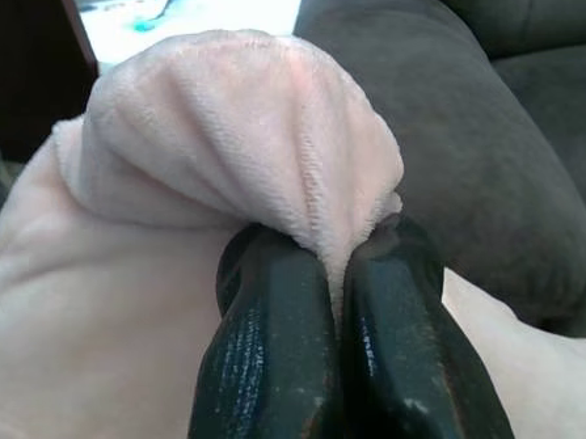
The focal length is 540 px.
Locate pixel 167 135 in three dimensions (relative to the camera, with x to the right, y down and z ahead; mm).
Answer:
(-21, -14, 87)

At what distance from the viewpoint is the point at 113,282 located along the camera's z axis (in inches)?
4.72

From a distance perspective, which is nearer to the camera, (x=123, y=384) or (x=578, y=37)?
(x=123, y=384)

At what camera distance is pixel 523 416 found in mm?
150

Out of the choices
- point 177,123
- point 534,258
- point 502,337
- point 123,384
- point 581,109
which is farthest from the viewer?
point 581,109

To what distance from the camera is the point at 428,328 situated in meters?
0.064

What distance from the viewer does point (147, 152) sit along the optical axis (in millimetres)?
91

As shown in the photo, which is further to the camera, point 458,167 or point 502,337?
point 458,167

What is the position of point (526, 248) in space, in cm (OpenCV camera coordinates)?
(17.1, 2.1, 39.2)

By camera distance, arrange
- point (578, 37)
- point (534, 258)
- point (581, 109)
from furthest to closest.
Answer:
point (578, 37) → point (581, 109) → point (534, 258)

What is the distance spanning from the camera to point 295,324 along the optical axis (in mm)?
64

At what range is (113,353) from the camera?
0.120 metres

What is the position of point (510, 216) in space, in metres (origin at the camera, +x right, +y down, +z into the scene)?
(0.160, -0.002, 0.393)

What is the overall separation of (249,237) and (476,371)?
4.2cm

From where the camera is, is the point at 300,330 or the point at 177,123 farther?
the point at 177,123

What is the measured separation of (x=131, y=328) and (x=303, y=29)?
0.682 meters

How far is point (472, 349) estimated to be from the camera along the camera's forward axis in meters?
0.066

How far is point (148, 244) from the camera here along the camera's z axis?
0.378 ft

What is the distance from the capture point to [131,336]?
0.119 m

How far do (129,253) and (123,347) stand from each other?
0.070 feet

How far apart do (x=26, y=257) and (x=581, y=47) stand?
91.8cm

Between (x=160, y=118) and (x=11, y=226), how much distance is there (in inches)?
2.63

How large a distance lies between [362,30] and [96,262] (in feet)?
1.903
